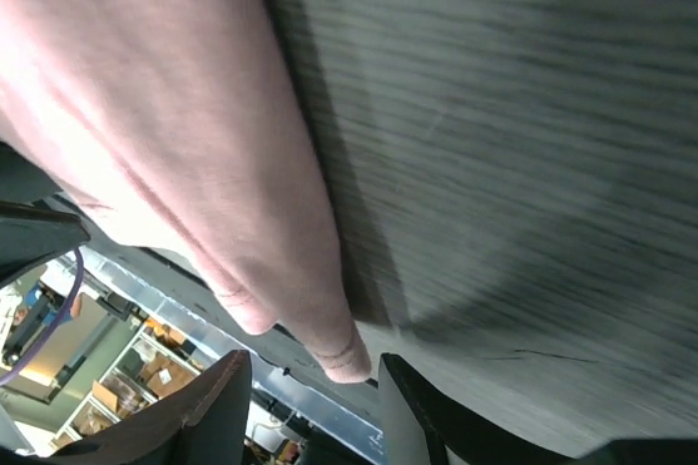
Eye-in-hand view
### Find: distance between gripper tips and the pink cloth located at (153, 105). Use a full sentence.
The straight-line distance between the gripper tips and the pink cloth located at (153, 105) is 3.7 in.

